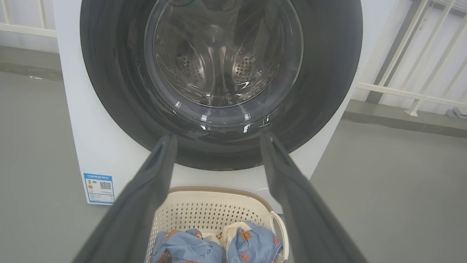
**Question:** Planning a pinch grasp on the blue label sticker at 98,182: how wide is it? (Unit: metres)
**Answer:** 0.069m

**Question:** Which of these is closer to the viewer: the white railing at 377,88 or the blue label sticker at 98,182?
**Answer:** the blue label sticker

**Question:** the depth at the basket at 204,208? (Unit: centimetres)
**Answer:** 57.1cm

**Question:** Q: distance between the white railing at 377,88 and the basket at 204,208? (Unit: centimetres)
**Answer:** 155.9cm

